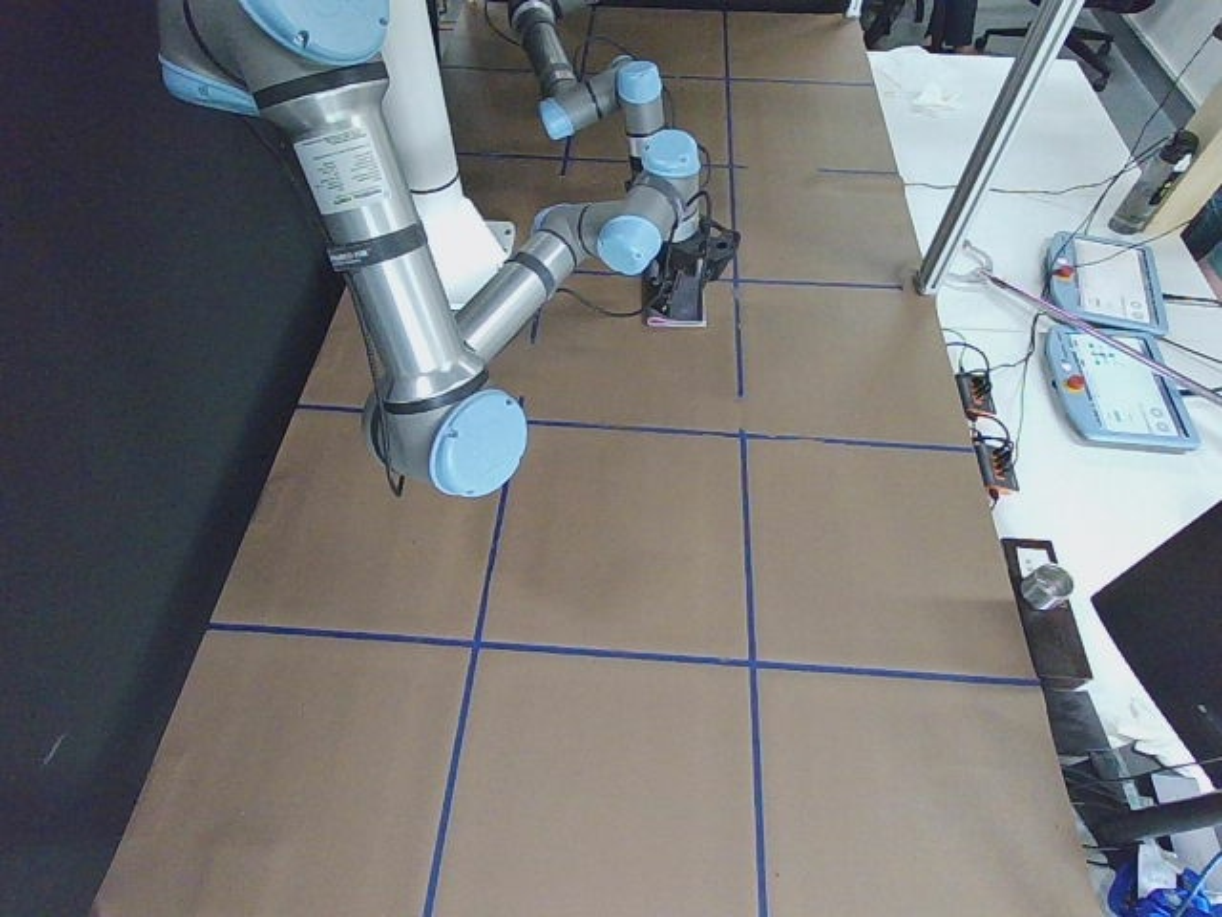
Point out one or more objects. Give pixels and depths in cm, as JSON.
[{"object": "dark water bottle", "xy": [1179, 149], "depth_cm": 156.1}, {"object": "metal cup", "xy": [1045, 587], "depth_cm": 107.9}, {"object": "black monitor", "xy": [1165, 612], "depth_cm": 88.1}, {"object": "aluminium frame post", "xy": [1049, 29], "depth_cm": 101.7}]
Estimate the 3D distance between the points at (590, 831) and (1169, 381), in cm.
139.0
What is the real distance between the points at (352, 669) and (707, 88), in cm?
168.3
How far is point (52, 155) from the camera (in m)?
0.773
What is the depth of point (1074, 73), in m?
2.147
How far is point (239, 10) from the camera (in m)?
0.544
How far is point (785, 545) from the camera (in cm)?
111.5
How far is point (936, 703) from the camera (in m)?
0.972
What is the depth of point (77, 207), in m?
0.819
